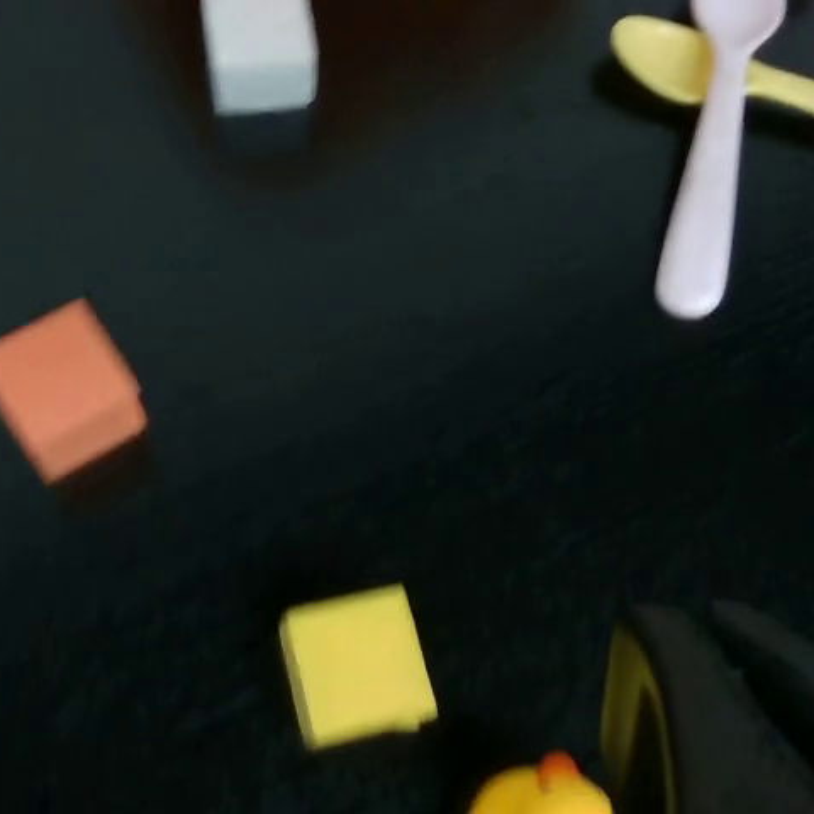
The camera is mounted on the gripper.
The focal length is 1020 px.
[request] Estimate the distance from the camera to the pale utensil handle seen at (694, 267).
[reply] ~0.39 m
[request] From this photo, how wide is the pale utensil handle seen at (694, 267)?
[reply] ~0.02 m
